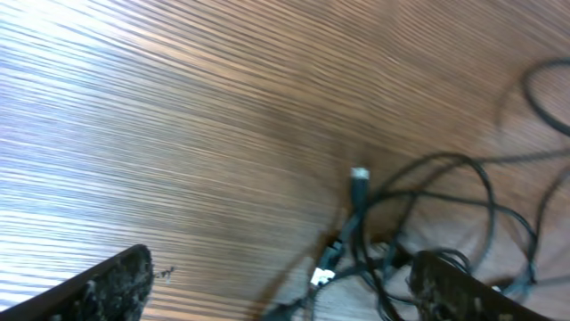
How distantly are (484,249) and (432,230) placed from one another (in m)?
0.06

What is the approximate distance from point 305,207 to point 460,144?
11.7cm

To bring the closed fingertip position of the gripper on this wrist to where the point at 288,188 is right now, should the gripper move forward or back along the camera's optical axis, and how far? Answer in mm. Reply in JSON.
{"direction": "forward", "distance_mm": 76}

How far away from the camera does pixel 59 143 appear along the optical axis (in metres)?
0.14

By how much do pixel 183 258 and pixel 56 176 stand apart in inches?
3.01

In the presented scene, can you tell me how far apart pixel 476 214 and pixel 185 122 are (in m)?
0.21

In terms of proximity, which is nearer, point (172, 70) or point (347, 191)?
point (172, 70)

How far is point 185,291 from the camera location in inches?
6.71

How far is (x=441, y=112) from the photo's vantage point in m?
0.19

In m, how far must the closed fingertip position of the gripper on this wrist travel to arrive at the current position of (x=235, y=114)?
0.09

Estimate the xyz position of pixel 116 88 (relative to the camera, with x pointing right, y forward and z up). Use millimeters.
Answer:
(-81, 137, 35)

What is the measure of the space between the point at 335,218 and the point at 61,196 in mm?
151

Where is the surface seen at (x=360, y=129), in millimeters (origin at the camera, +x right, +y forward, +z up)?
(45, 175, 19)

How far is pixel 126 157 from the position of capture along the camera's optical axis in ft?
0.48

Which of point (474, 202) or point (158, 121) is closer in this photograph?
point (158, 121)

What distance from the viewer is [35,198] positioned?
0.14 meters

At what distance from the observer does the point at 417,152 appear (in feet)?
0.62

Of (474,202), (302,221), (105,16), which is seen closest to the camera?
(105,16)

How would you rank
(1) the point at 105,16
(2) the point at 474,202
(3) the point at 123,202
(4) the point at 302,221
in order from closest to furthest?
(1) the point at 105,16 < (3) the point at 123,202 < (4) the point at 302,221 < (2) the point at 474,202

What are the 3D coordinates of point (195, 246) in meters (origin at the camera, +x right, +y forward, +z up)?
(-0.052, 0.165, -0.049)

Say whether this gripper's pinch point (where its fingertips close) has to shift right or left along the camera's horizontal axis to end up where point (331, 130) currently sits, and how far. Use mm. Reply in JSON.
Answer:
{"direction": "right", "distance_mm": 28}

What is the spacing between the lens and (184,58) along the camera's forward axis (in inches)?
5.56

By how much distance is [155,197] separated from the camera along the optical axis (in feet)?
0.50

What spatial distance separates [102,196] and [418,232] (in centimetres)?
20.0

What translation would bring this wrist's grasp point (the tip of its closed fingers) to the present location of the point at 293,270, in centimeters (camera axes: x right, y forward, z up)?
(0.6, 9.1, -3.7)

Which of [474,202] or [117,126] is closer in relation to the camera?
[117,126]

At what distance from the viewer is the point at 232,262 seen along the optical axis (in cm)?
17.4
